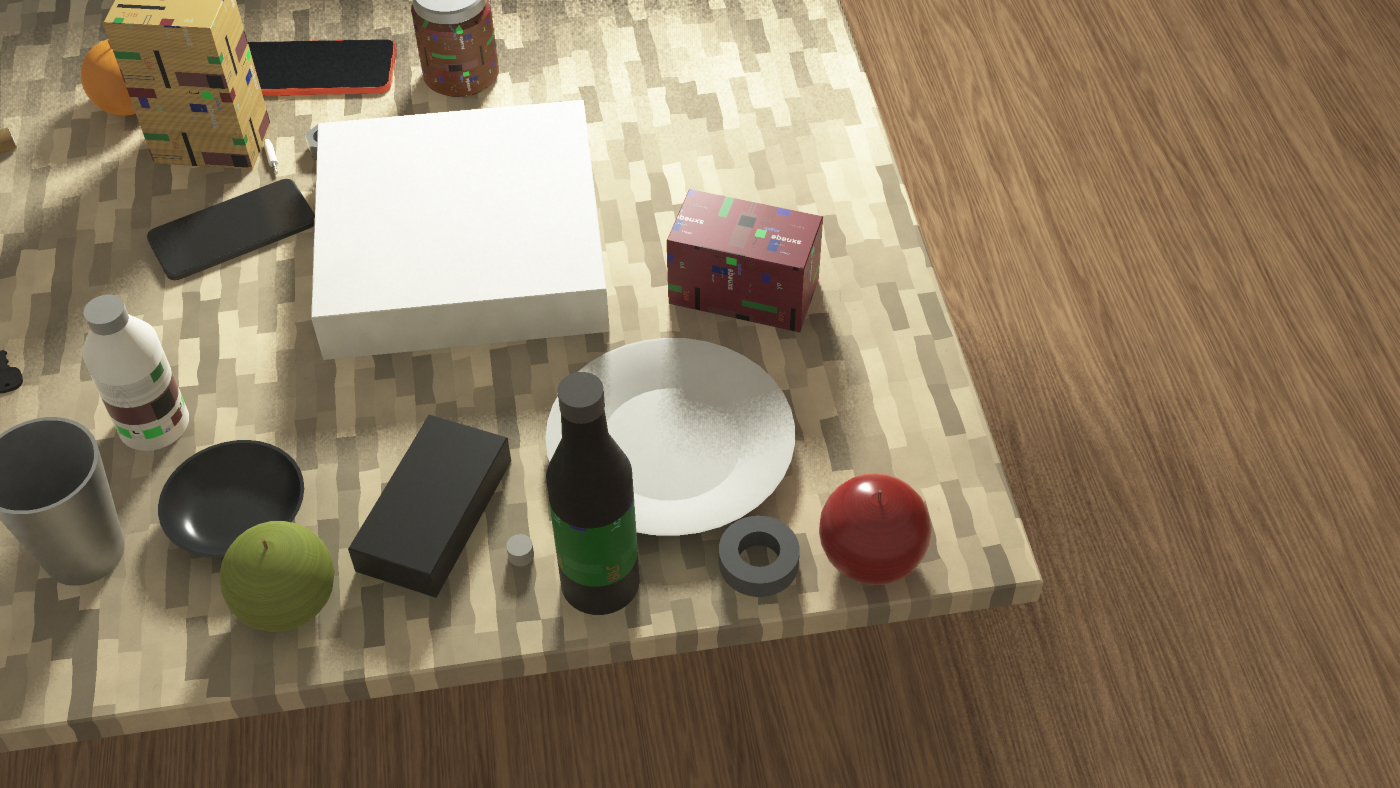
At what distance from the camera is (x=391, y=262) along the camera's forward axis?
1369 millimetres

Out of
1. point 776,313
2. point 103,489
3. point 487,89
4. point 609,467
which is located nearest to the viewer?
point 609,467

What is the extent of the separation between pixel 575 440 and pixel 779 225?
367 millimetres

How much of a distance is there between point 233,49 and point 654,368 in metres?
0.487

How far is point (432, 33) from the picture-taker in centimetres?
152.1

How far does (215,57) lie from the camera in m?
1.419

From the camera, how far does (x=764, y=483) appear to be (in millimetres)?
1269

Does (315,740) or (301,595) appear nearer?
(301,595)

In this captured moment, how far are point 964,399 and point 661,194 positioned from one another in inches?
13.92

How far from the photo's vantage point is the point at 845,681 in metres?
1.879

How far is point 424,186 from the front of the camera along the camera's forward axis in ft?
4.683

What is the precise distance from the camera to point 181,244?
1.450 m

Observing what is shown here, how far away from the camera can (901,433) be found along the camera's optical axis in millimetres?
1319

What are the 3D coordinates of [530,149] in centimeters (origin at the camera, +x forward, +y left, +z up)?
(145.7, 15.3, 22.0)

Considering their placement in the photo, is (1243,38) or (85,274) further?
(1243,38)

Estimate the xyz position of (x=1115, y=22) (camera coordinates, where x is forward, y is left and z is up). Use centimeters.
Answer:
(263.5, -67.7, 60.5)

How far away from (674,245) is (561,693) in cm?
71.6

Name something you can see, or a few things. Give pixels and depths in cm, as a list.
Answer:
- cup [43,478]: 122.4 cm
- key [8,375]: 136.1 cm
